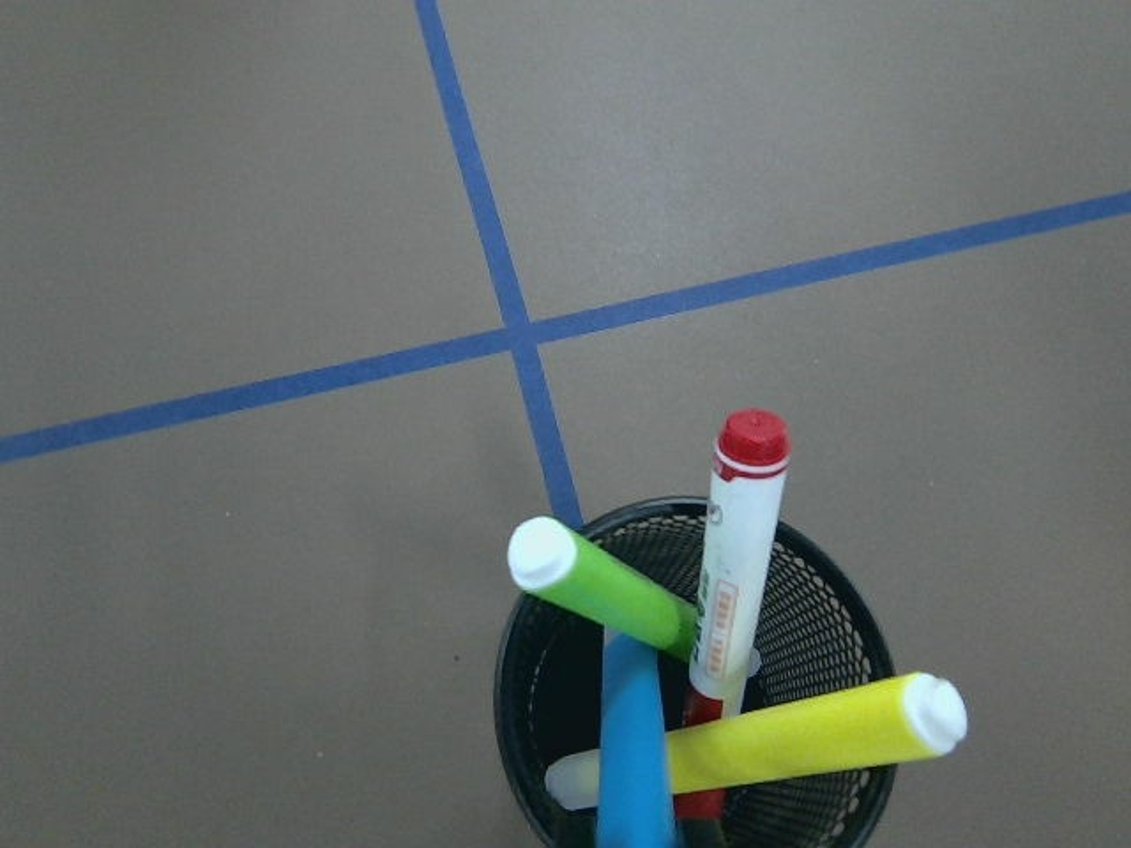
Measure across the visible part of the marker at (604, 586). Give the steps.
True span: about 1.3 cm
Opposite edges: (589, 617), (618, 560)
Span in pixels = sqrt((618 - 589)^2 + (617 - 560)^2) = 64 px
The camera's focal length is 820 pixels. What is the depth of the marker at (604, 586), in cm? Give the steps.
Distance = focal length * true span / span in pixels = 820 * 1.3 / 64 = 16.7 cm
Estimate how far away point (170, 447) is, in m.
0.300
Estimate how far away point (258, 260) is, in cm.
32.9
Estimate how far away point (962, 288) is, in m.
0.332
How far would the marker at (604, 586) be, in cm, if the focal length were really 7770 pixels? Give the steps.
Distance = focal length * true span / span in pixels = 7770 * 1.3 / 64 = 157.8 cm
